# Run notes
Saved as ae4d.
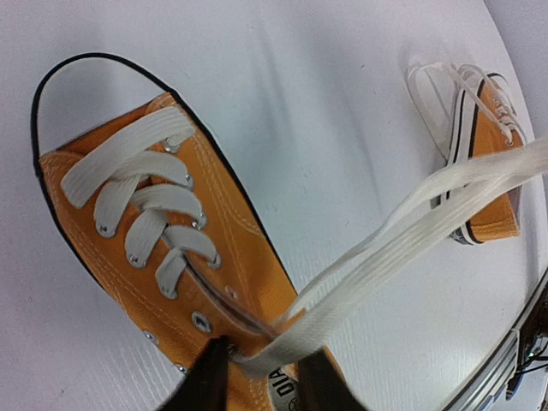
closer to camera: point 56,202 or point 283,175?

Point 56,202

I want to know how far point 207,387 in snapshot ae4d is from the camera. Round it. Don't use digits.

Six centimetres

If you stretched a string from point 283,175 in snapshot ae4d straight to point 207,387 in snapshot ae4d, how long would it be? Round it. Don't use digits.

Thirteen centimetres

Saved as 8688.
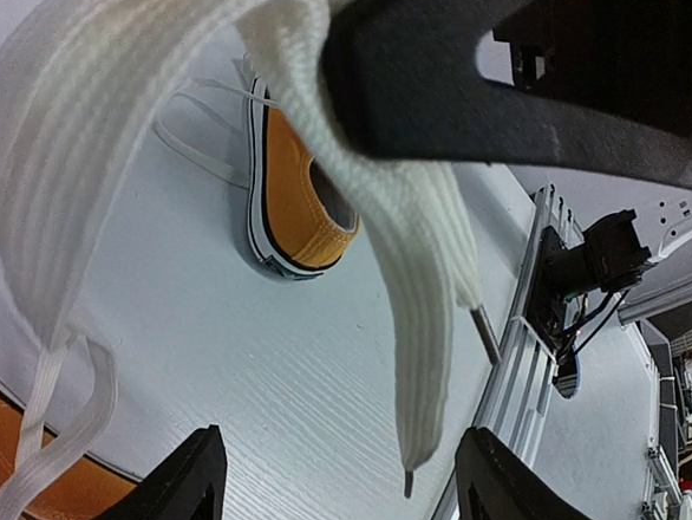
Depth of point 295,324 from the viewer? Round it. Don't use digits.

Twenty-seven centimetres

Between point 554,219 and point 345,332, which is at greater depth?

Point 554,219

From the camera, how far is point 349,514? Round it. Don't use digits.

Twenty-four centimetres

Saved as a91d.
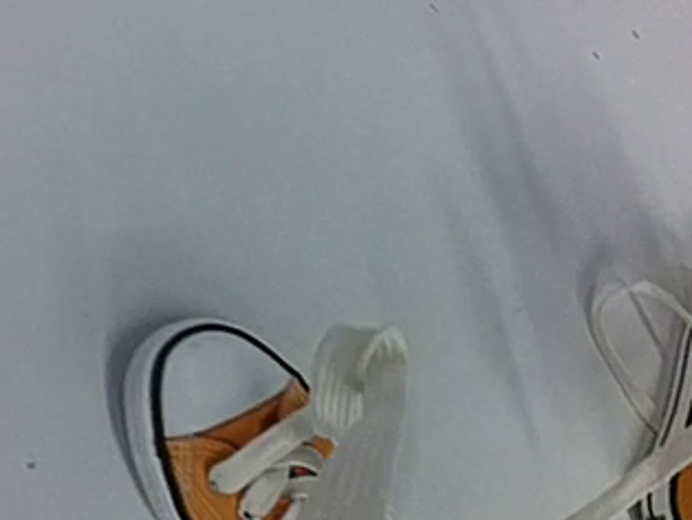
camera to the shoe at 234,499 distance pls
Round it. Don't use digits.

Twenty-eight centimetres

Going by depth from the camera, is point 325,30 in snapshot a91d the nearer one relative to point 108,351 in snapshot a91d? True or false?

False

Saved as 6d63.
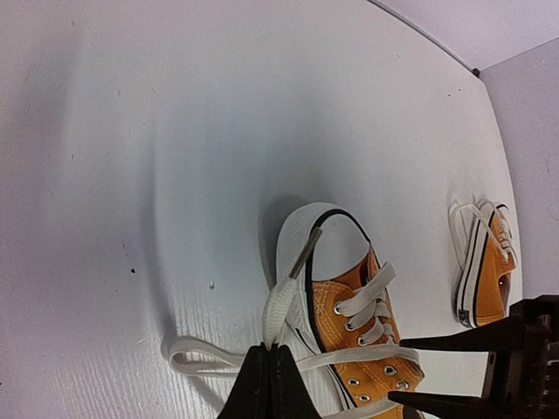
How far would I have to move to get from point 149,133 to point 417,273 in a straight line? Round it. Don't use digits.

Thirty centimetres

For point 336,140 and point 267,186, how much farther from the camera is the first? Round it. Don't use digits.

Five centimetres

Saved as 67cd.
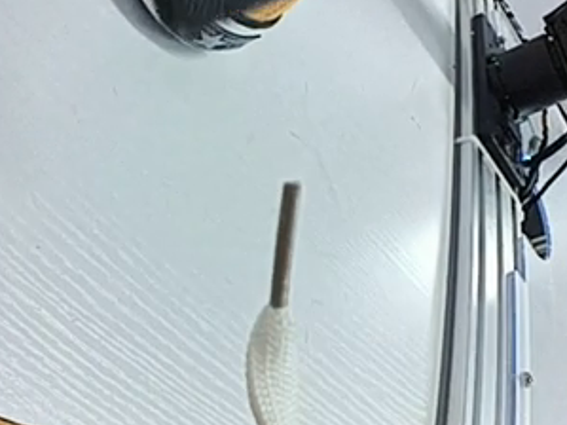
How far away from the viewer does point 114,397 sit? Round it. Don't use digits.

Eighteen centimetres

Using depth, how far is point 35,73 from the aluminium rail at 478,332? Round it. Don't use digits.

Twenty-nine centimetres

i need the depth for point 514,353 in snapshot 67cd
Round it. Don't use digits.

Thirty-nine centimetres

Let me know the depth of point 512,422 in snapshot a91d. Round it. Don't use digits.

Forty centimetres

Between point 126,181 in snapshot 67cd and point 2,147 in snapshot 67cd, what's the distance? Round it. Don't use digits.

Five centimetres

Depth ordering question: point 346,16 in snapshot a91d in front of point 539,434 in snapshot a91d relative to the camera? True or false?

False

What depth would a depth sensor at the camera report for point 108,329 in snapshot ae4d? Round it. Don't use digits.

Thirteen centimetres

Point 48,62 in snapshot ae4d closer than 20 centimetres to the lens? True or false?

True

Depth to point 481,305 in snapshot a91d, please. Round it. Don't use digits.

Forty-three centimetres

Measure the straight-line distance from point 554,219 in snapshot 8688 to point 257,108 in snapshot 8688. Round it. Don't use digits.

Fifty centimetres

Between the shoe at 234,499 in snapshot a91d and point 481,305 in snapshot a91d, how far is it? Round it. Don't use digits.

Twenty centimetres

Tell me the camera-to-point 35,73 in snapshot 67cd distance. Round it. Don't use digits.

Nineteen centimetres

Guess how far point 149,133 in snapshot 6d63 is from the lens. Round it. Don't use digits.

Nineteen centimetres

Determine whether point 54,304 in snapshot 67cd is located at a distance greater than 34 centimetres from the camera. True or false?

False

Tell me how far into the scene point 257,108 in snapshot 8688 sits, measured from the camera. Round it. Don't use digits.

Thirty centimetres

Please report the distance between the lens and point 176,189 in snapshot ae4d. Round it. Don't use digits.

Eleven centimetres

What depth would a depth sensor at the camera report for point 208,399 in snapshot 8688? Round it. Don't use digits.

Twenty-two centimetres

